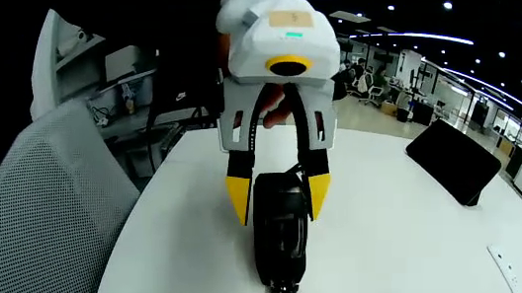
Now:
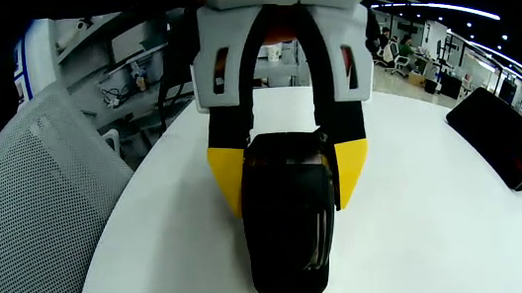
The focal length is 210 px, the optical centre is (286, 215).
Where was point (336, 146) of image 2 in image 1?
[309, 178]
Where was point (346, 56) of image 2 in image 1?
[318, 118]
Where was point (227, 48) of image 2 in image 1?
[243, 111]
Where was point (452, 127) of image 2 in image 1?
[410, 157]
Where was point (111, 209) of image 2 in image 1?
[122, 220]
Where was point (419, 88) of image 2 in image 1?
[391, 117]
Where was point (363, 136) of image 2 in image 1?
[327, 171]
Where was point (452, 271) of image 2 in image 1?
[403, 265]
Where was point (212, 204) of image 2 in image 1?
[214, 219]
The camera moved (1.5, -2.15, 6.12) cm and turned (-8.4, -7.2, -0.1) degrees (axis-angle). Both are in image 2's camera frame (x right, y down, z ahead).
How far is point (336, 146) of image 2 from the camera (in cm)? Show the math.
In image 1: (309, 178)
Lens distortion: small
Without the rotation = (309, 178) rotated by (8.4, 7.2, 0.1) degrees = (338, 144)
Parallax in x = 338 - 336 = 2 px, too small to triangulate
Estimated depth ≈ 11.0 cm
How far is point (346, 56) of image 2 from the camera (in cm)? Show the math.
In image 1: (318, 118)
Lens distortion: too large to triangulate
Estimated depth ≈ 8.8 cm
